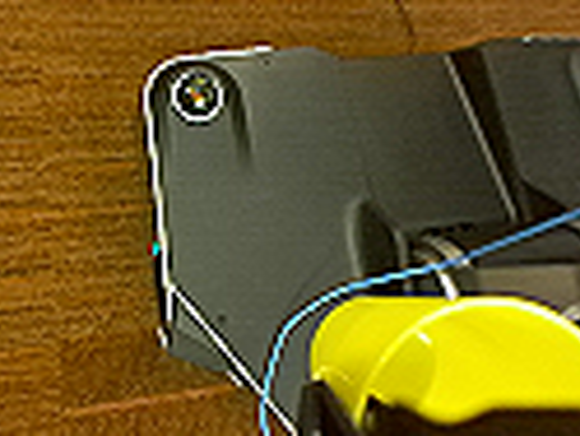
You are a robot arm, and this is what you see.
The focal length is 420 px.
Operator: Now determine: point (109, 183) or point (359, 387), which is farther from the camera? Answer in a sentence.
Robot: Point (109, 183), it's more distant.
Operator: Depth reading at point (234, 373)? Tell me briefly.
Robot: Somewhere near 40.5 cm.
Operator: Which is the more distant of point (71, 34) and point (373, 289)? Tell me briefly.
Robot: Probably point (71, 34).
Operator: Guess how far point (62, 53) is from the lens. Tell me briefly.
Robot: Estimated at 69.4 cm.
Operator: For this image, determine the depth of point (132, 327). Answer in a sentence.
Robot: I'd estimate 68.1 cm.
